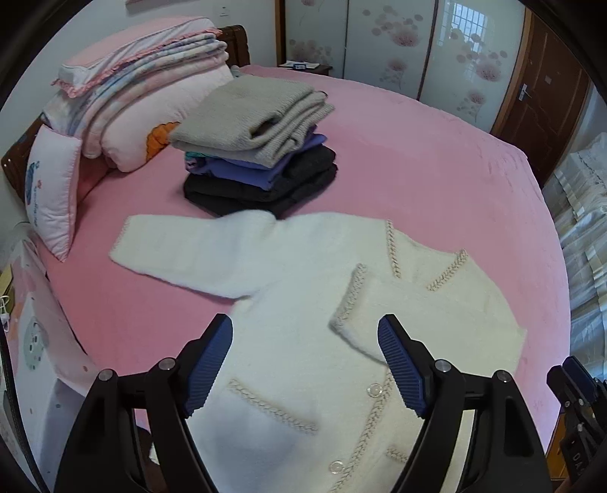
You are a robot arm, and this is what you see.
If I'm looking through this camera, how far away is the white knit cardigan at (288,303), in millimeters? About 372 millimeters.
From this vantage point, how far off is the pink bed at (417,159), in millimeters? About 624 millimeters.
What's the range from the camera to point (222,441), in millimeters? About 249 millimeters.
